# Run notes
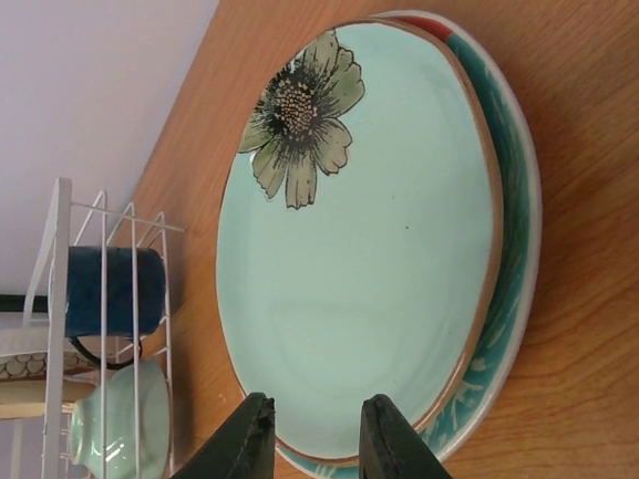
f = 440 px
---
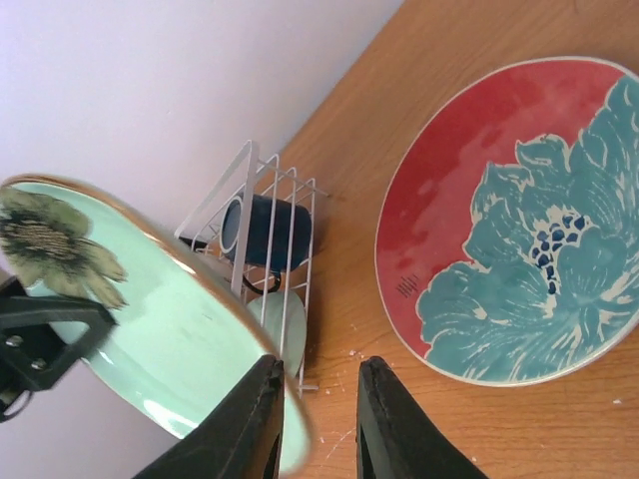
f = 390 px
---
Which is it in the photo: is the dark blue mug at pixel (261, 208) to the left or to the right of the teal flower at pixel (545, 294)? Left.
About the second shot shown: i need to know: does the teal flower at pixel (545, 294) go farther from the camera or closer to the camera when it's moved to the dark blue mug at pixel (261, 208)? Farther.
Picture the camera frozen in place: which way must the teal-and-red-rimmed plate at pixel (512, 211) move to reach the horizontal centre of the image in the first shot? Left.
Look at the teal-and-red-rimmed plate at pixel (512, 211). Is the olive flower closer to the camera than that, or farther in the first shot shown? Farther.
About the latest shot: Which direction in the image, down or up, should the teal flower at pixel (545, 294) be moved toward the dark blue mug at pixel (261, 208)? Up.
